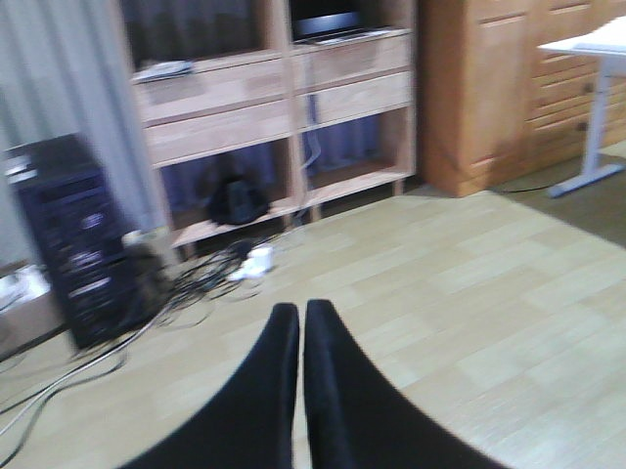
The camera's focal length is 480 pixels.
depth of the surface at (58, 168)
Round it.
Roughly 142 centimetres.
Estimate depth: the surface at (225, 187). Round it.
Somewhere near 190 centimetres.
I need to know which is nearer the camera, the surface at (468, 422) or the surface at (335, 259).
Pretty sure it's the surface at (468, 422).
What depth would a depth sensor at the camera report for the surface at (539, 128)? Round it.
It's about 233 centimetres away.
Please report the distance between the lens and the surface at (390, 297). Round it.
About 166 centimetres.
